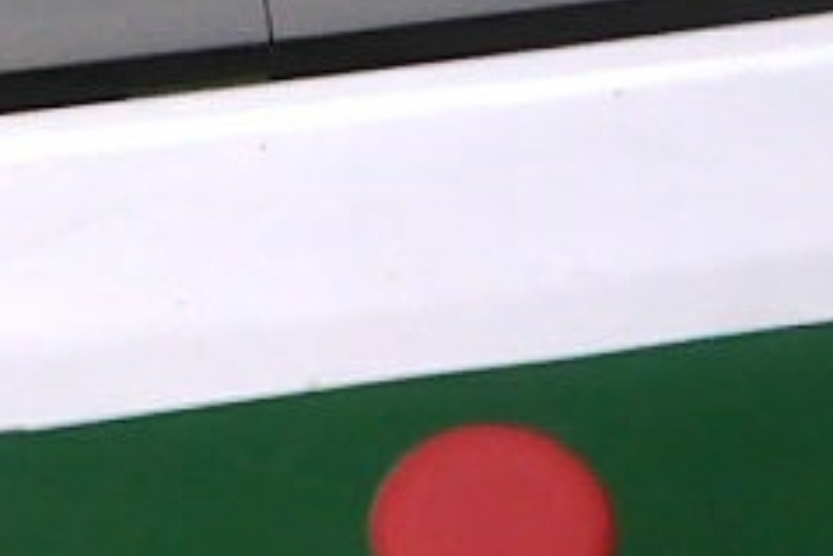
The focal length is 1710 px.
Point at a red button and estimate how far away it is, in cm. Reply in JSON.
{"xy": [488, 522], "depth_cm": 28.2}
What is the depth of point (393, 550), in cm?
28.0
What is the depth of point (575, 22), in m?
0.532
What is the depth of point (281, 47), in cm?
52.8
